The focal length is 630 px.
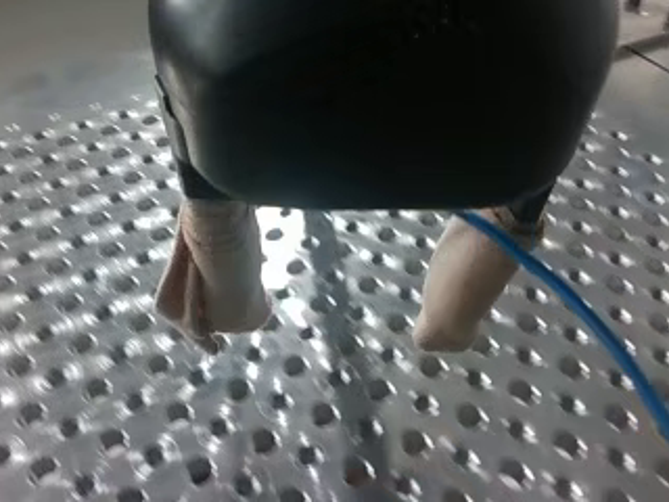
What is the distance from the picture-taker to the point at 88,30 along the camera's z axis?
0.375 metres

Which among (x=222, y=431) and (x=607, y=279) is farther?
(x=607, y=279)

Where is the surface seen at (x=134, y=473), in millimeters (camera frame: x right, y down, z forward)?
(-57, 64, 179)

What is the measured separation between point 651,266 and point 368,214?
0.357 feet

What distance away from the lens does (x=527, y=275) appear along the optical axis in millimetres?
239

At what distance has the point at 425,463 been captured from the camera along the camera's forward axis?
18.4 centimetres

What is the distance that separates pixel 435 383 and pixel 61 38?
30.0cm

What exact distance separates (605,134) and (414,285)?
0.139m

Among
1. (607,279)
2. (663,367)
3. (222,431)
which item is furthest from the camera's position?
(607,279)

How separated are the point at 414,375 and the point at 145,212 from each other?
0.130 meters

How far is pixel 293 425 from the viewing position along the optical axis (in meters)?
0.191

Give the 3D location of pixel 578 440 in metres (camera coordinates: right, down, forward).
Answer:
(0.072, 0.056, 0.190)

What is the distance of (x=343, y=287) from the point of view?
232 mm

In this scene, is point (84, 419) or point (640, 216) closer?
point (84, 419)

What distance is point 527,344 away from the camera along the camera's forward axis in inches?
8.49

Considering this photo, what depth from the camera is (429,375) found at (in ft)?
0.674

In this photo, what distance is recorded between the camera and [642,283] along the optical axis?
0.237 metres

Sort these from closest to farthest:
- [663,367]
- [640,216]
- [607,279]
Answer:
[663,367]
[607,279]
[640,216]

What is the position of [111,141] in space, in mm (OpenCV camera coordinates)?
(-104, -51, 295)

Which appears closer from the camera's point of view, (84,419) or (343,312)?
(84,419)

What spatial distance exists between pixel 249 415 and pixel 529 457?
0.275 feet

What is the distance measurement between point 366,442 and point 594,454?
0.066 metres

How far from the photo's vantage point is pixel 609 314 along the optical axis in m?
0.226
